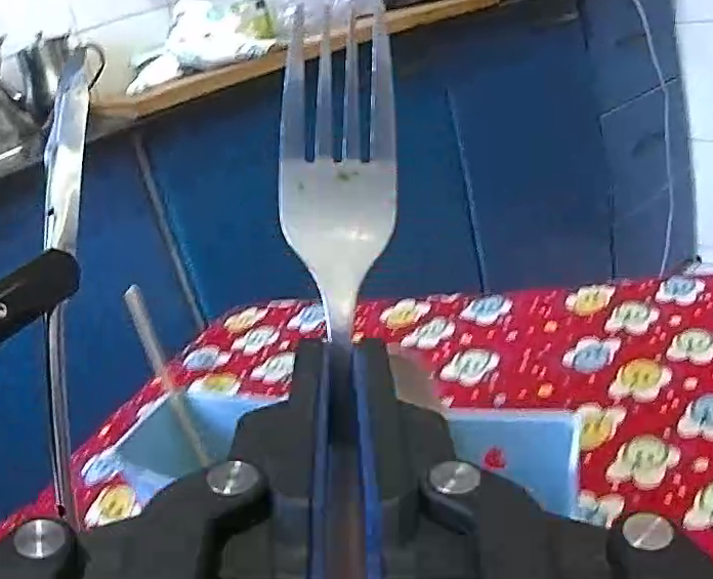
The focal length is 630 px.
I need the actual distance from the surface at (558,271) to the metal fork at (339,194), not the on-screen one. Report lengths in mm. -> Best guess: 1129 millimetres.
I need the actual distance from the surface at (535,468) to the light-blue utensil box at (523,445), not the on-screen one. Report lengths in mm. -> Best guess: 13 millimetres.
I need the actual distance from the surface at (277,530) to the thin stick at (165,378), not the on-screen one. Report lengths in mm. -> Best guess: 232 millimetres.
